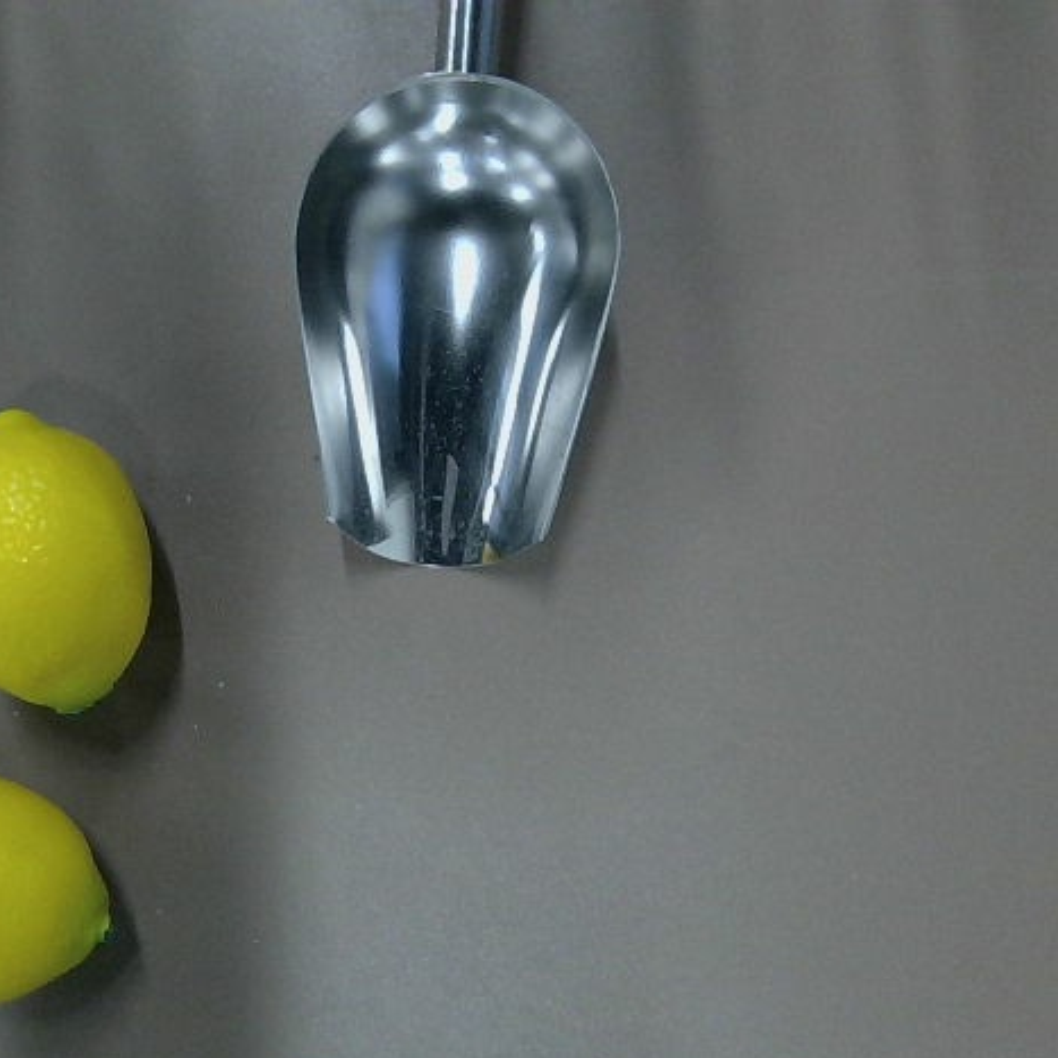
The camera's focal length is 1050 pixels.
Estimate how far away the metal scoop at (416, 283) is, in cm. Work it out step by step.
Actual span: about 9.6 cm
Edge pixels: (300, 283), (612, 283)
Span in the image = 612 - 300 = 312 px
Depth = focal length * actual span / span in the image = 1050 * 9.6 / 312 = 32.3 cm
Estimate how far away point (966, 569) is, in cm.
35.1
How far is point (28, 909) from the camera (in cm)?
31.2
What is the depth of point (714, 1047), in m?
0.356
